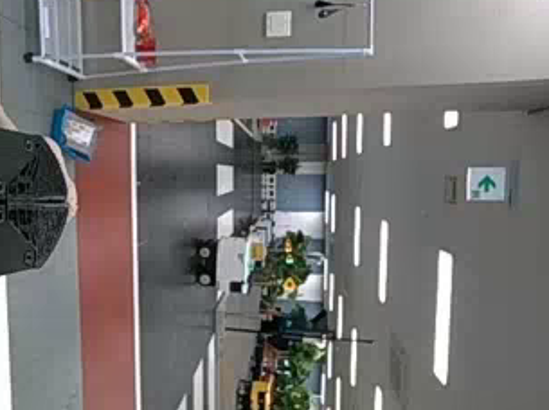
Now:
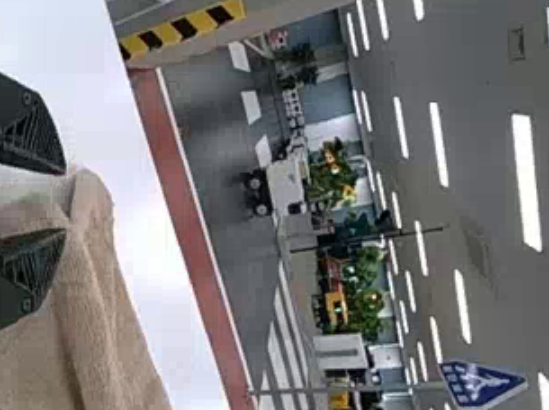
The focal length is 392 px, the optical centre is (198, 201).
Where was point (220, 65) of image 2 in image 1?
[202, 135]
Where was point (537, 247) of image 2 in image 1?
[442, 380]
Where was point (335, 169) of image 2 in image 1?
[290, 260]
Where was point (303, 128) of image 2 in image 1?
[273, 213]
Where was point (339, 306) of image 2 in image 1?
[263, 397]
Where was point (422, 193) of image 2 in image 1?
[362, 302]
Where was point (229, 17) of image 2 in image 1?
[195, 99]
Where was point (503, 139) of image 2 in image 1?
[431, 270]
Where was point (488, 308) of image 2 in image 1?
out of view
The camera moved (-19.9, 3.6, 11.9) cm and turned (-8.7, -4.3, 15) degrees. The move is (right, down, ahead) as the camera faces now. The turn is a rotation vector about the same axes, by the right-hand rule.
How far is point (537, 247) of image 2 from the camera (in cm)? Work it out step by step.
Match in image 1: (442, 380)
Lens distortion: small
Without the rotation = (442, 380) rotated by (8.7, 4.3, -15) degrees = (504, 248)
Parallax in x = 504 - 537 = -33 px
Pixels from centre = 504 - 198 = 306 px
Depth = (focal length × move right - pixels from centre × move ahead) / parallax = (392 × (-19.9) - 306 × 11.9) / (-33) = (-7800.8 - 3641.4) / (-33) = -11442.2 / (-33) = 346.7 cm
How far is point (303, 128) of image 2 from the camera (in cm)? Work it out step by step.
Match in image 1: (273, 213)
Lens distortion: small
Without the rotation = (273, 213) rotated by (8.7, 4.3, -15) degrees = (297, 129)
Parallax in x = 297 - 303 = -6 px, too small to triangulate
Depth by eye ≈ 1483.7 cm
